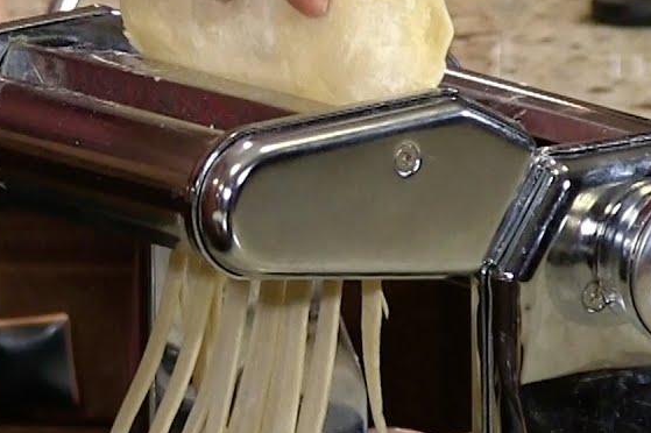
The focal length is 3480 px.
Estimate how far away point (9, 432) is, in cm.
133.7
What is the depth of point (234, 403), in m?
0.880
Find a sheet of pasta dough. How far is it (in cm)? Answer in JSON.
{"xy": [282, 40], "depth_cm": 84.0}
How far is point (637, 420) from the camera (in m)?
0.830
